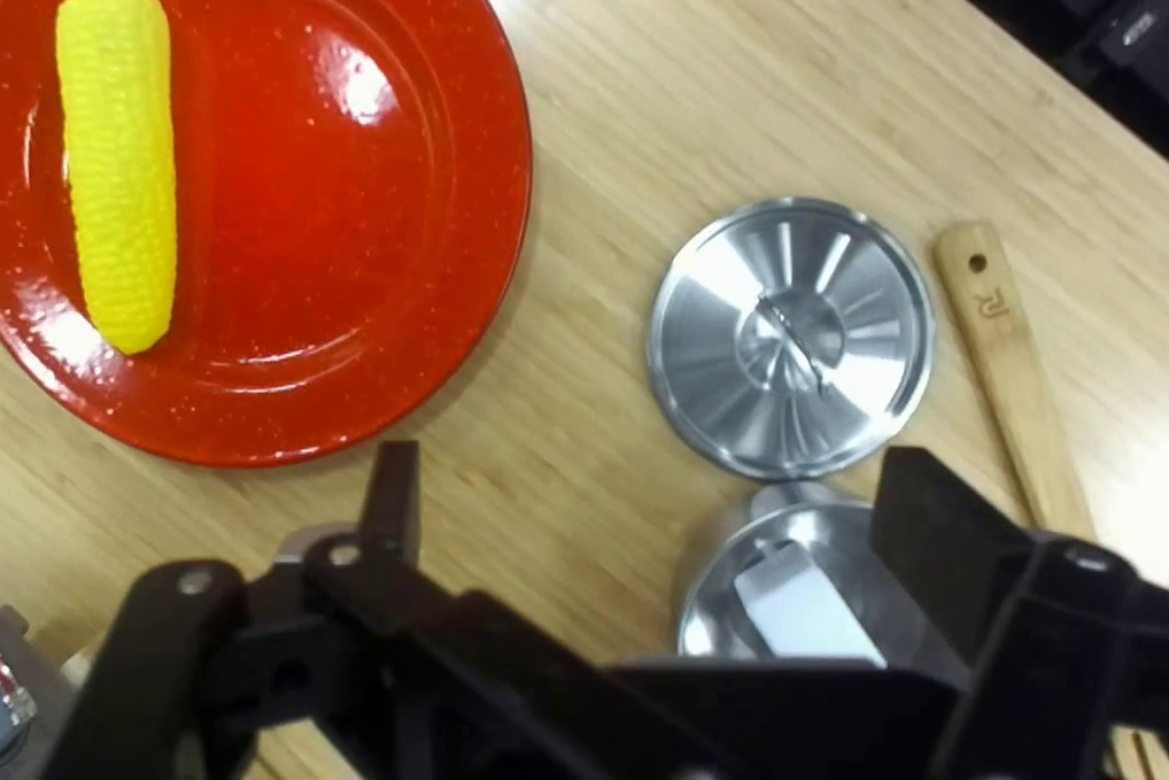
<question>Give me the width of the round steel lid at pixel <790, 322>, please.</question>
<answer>12.1 cm</answer>
